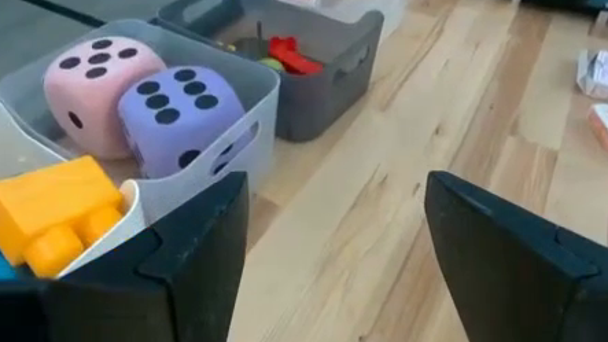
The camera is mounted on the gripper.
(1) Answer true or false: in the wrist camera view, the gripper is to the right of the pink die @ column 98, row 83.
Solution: true
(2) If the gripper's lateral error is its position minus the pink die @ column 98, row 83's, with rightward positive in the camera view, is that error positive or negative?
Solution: positive
